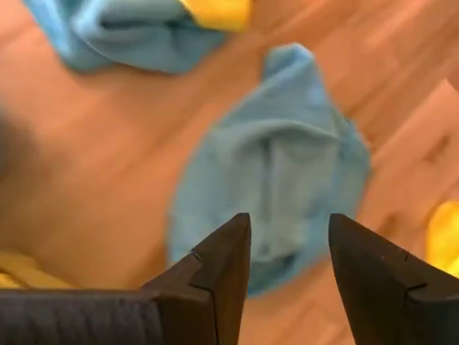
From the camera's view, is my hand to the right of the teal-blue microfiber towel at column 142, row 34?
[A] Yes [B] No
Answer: A
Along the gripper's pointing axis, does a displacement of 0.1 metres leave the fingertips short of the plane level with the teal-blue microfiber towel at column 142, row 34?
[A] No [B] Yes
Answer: B
